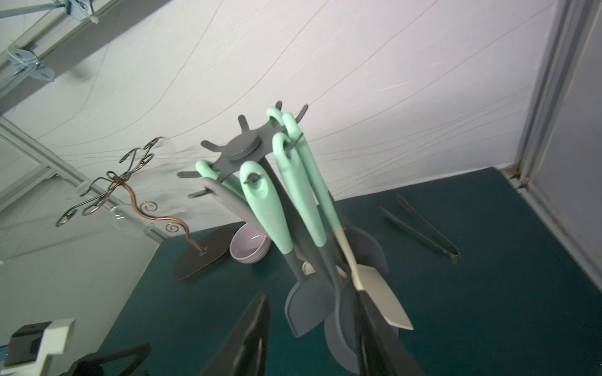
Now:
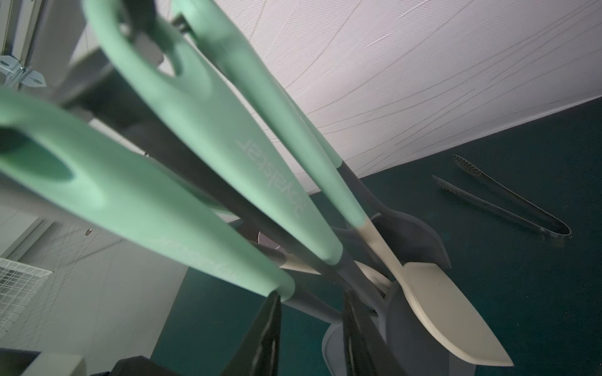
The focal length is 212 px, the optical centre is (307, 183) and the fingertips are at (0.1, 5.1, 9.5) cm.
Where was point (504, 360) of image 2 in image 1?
[408, 325]
